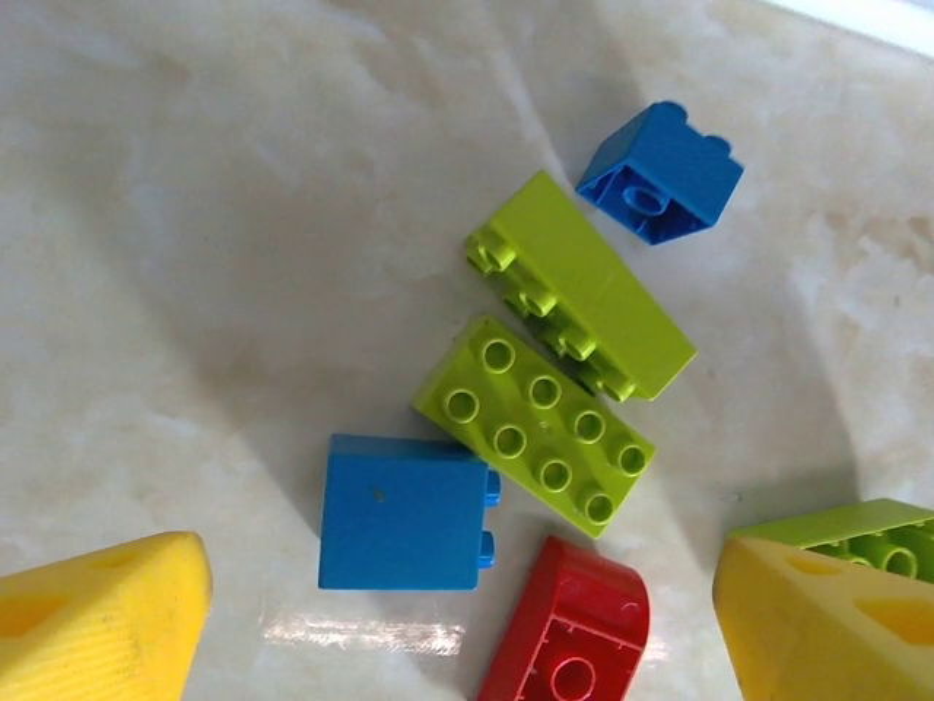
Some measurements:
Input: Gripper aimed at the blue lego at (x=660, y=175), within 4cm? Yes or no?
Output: No.
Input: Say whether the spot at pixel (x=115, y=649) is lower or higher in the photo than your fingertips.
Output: In the photo, the spot at pixel (x=115, y=649) appears lower than the fingertips.
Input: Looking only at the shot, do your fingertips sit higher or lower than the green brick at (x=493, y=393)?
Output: In the shot, the fingertips appear lower than the green brick at (x=493, y=393).
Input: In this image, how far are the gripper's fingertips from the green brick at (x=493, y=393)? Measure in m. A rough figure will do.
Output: About 0.06m.
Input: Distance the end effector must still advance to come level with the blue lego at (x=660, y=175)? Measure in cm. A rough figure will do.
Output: Roughly 9cm ahead of the tips.
